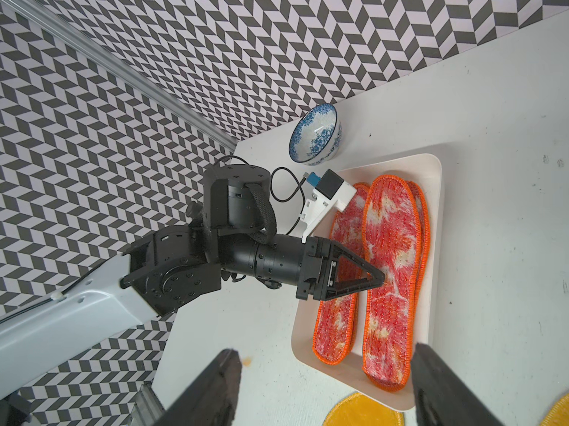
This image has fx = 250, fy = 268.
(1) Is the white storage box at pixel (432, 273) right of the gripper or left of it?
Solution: Easy: right.
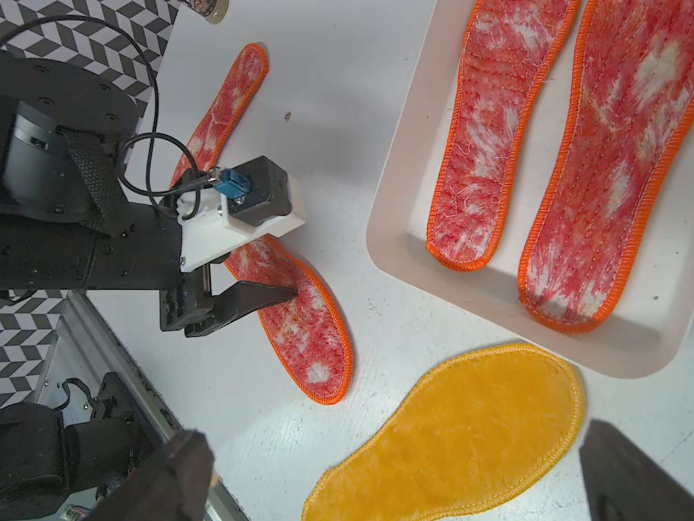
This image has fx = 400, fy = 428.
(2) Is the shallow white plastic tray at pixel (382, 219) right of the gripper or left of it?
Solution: Easy: right.
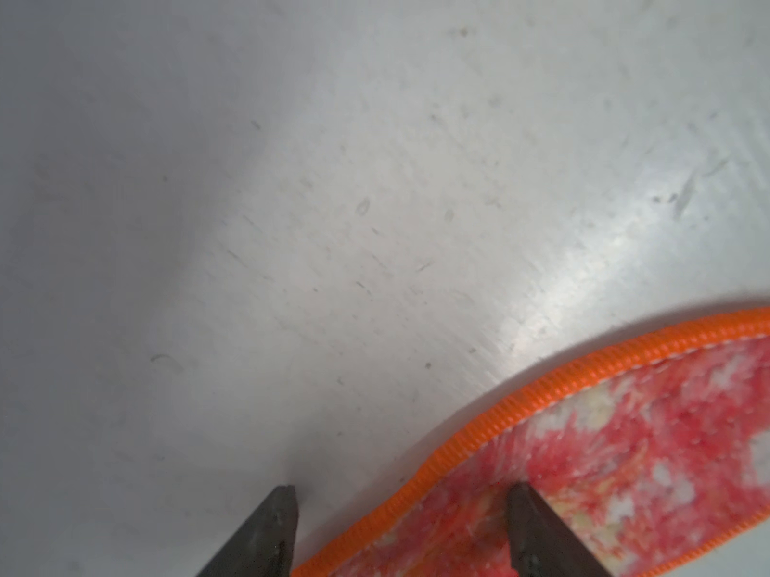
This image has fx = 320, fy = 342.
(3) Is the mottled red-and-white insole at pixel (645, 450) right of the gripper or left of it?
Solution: Easy: right.
